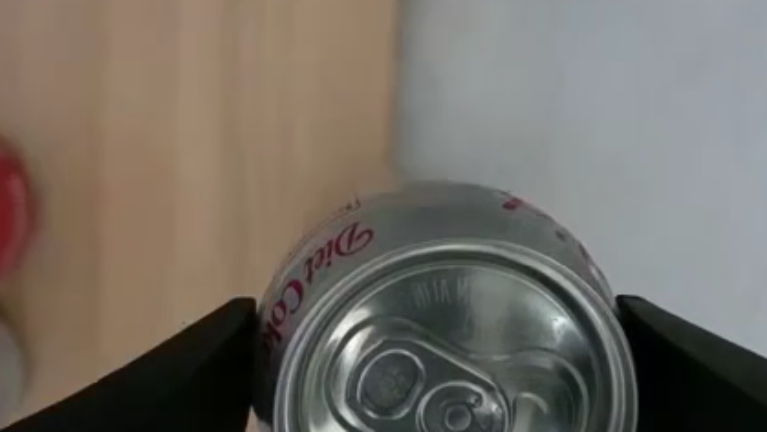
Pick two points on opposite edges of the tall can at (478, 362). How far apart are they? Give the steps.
True span ≈ 5.6 cm
Endpoints: (259, 362), (630, 362)
Apparent span = 630 − 259 = 371 px
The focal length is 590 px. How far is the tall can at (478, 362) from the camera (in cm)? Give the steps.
Distance from the camera = focal length × true span / apparent span = 590 × 5.6 / 371 = 8.9 cm
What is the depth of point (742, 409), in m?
0.069
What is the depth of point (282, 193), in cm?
23.9
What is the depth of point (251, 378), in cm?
9.8
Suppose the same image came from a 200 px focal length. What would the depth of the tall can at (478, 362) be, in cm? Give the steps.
Distance from the camera = focal length × true span / apparent span = 200 × 5.6 / 371 = 3.0 cm
